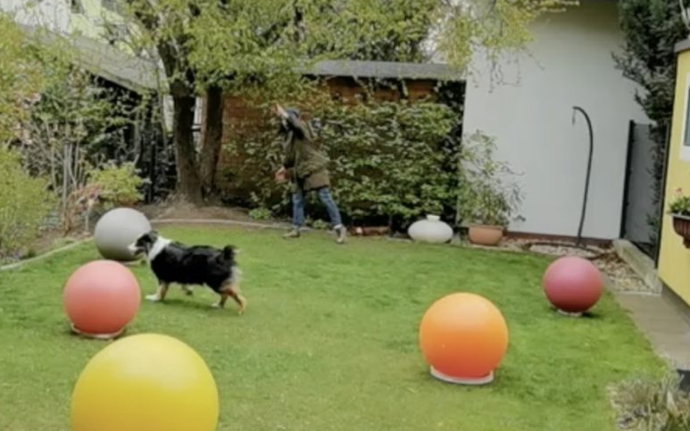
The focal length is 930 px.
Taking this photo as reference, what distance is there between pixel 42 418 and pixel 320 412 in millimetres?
1622

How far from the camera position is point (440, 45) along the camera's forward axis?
14189mm

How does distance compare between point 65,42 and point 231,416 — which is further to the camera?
point 65,42

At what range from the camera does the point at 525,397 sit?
629cm

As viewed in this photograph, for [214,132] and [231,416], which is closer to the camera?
[231,416]

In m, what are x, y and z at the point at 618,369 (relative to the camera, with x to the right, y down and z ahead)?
(2.09, 1.18, 7.15)

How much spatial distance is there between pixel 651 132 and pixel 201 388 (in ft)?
33.0

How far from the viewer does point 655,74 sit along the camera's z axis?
487 inches

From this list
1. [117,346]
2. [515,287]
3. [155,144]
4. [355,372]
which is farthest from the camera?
[155,144]

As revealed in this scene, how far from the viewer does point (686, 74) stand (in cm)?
1007

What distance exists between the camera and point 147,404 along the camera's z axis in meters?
4.04

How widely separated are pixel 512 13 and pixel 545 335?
6436mm

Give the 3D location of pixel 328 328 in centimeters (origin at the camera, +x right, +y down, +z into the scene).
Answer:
(-14, 96, 789)

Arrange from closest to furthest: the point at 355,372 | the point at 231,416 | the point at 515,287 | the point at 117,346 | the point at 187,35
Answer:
the point at 117,346 → the point at 231,416 → the point at 355,372 → the point at 515,287 → the point at 187,35

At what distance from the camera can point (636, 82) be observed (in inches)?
537

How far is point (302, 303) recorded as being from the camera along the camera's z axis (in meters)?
8.86

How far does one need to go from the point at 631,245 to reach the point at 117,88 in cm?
939

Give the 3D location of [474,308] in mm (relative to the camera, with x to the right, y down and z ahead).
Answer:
(890, 639, 6424)

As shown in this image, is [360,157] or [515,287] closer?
[515,287]

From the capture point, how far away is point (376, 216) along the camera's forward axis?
1458 cm

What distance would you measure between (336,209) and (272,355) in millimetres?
6286

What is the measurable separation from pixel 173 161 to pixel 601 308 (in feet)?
29.7

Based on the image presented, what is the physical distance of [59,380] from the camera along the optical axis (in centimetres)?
588
